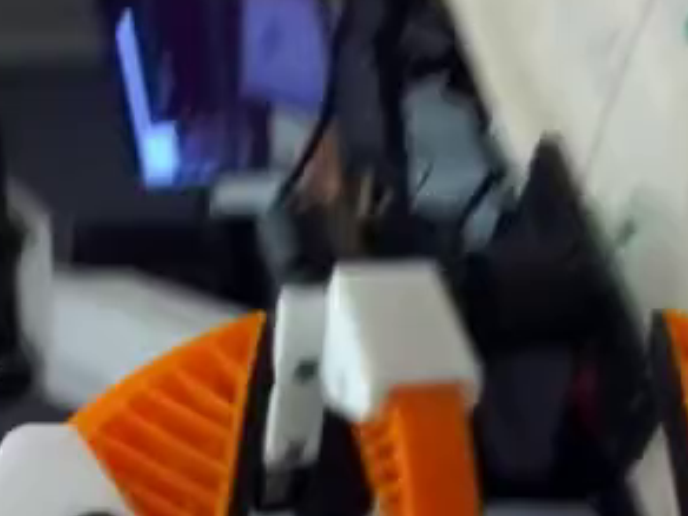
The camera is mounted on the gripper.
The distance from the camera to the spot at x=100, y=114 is 3.5 m.
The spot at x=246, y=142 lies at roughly 2.4 m from the camera.
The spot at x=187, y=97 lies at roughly 2.3 m from the camera.
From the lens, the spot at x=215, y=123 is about 2.3 m away.
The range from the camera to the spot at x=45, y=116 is 3.5 m.
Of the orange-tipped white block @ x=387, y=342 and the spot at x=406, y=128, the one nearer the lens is the orange-tipped white block @ x=387, y=342.
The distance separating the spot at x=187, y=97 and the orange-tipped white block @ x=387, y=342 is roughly 2.1 m.
